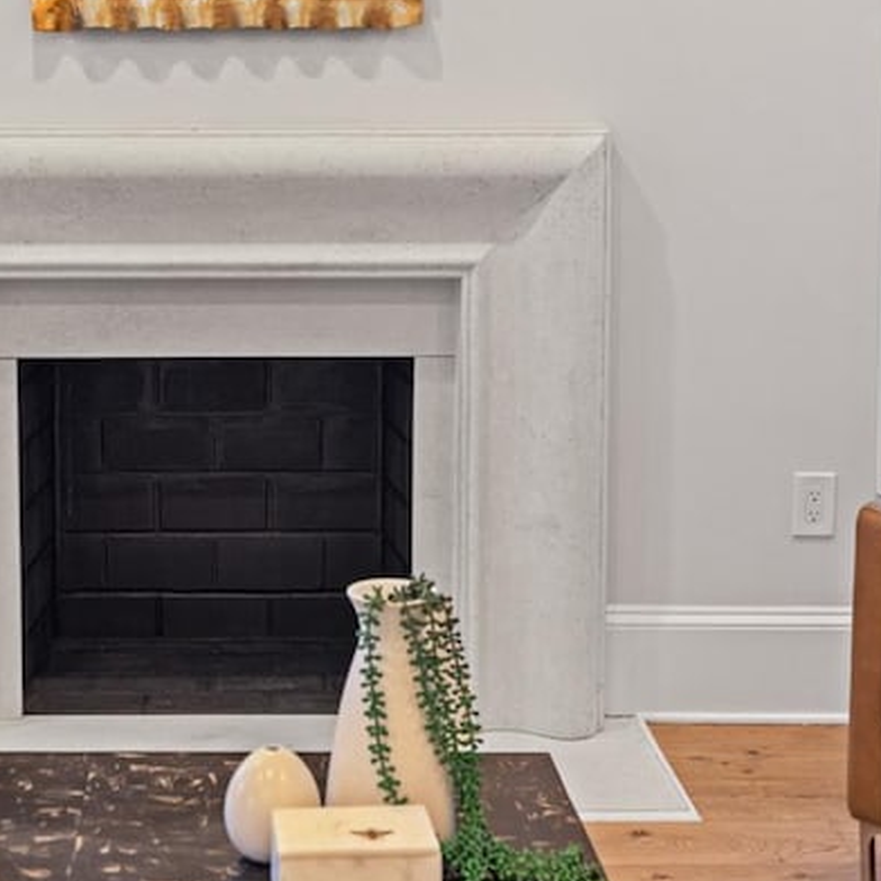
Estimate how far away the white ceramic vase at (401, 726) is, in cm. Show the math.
Endpoints: (358, 582), (444, 841)
Actual size ≈ 28.7 cm
Size in the image = √((444 - 358)² + (841 - 582)²) = 273 px
Focal length ≈ 1800 px
Distance from the camera = focal length × actual size / size in the image = 1800 × 28.7 / 273 = 189.2 cm
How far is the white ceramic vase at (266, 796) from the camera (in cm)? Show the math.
Endpoints: (301, 758), (229, 844)
Actual size ≈ 11.7 cm
Size in the image = √((301 - 229)² + (844 - 758)²) = 112 px
Distance from the camera = focal length × actual size / size in the image = 1800 × 11.7 / 112 = 188.0 cm
